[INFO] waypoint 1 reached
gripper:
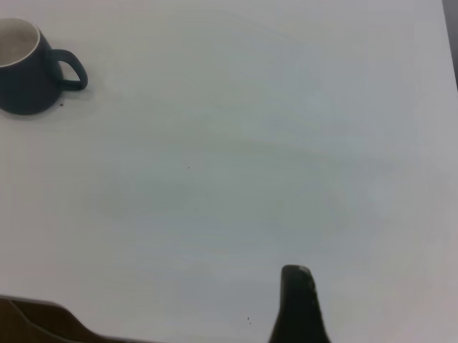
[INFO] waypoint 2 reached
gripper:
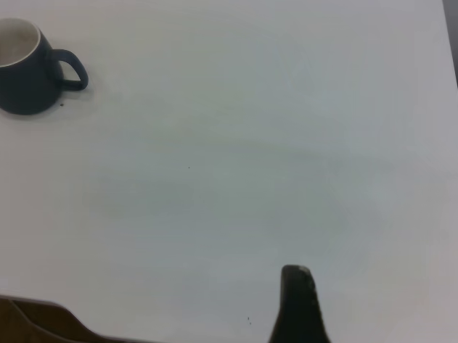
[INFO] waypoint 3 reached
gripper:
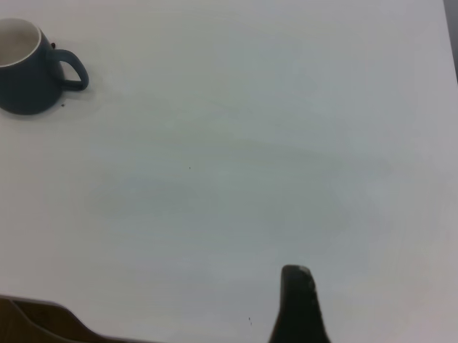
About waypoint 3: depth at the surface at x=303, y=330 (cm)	9.2
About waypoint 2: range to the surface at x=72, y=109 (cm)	56.9
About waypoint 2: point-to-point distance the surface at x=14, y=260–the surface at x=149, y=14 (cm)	39.4
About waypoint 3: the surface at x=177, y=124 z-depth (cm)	56.2
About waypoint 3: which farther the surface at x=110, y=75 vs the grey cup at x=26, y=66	surface at x=110, y=75
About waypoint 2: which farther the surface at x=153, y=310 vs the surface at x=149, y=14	surface at x=149, y=14
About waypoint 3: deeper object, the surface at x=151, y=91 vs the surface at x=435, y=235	surface at x=151, y=91
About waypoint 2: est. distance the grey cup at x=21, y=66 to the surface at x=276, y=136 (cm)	30.4
